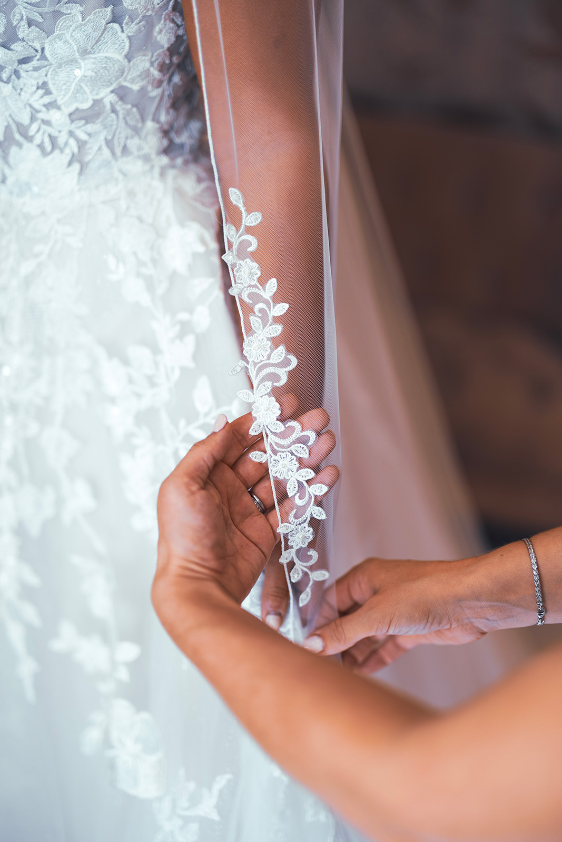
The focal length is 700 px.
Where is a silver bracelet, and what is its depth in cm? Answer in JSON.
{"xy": [536, 583], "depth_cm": 43.3}
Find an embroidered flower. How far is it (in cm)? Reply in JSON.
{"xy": [86, 59], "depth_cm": 39.5}
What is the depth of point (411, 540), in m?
0.601
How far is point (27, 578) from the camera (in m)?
0.459
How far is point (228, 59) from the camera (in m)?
0.366
